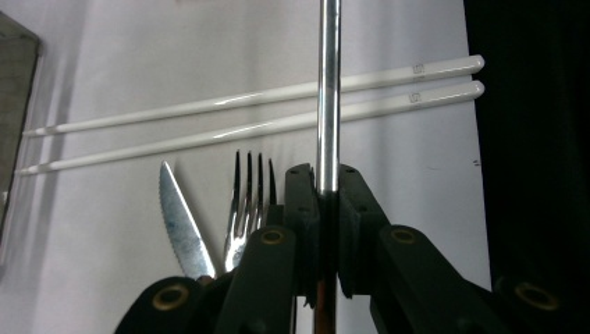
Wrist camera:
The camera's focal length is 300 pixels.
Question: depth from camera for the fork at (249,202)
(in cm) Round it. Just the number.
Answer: 15

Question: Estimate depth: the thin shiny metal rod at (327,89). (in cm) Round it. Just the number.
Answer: 9

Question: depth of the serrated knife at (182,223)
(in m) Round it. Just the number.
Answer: 0.15

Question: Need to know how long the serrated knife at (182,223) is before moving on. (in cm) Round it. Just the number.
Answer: 5

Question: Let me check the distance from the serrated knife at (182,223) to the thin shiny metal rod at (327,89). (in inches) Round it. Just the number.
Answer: 4

